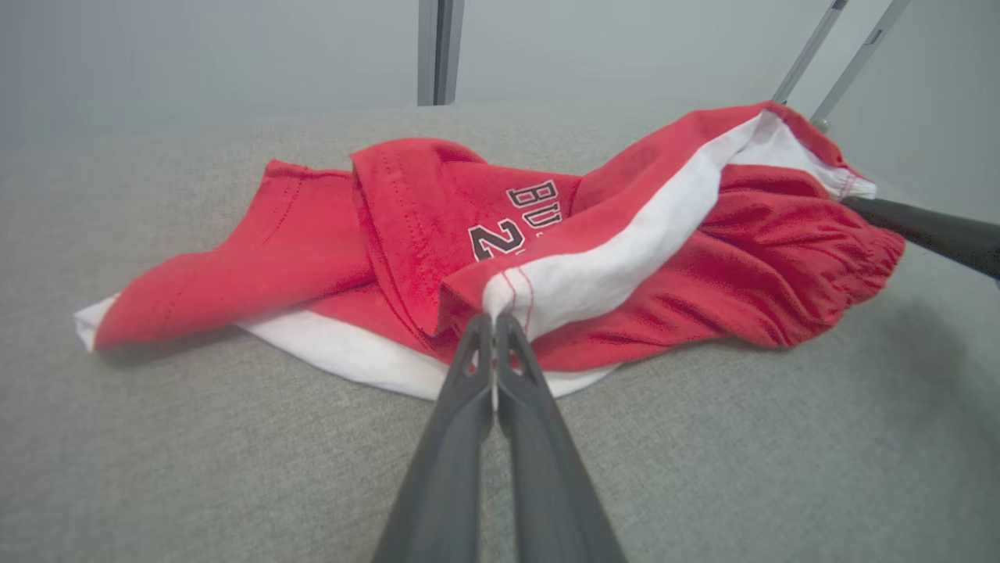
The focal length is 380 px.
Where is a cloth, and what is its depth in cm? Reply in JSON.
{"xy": [366, 256], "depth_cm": 15.5}
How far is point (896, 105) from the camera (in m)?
0.824
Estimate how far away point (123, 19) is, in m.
0.378
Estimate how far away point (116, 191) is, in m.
0.192
